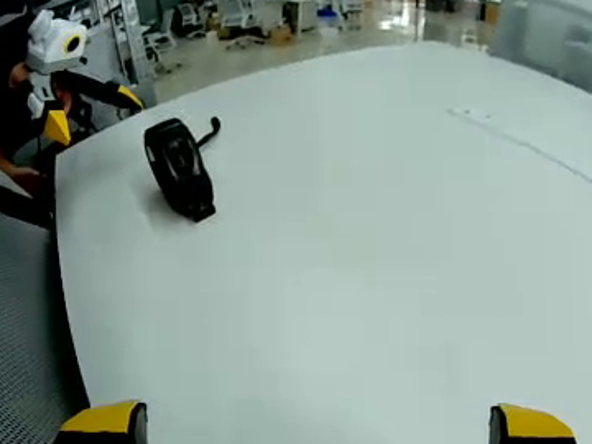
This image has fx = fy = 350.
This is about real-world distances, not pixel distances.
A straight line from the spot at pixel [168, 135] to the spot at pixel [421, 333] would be 29.0 centimetres long.
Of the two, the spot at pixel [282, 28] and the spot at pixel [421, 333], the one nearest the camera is the spot at pixel [421, 333].
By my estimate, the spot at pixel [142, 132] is 53.7 centimetres from the camera.
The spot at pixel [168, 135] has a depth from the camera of 32.7 centimetres.
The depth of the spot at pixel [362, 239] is 29.4 centimetres.
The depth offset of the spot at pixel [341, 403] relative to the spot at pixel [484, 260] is -6.9 centimetres.
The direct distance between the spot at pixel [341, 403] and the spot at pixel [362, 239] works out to 14.4 centimetres.
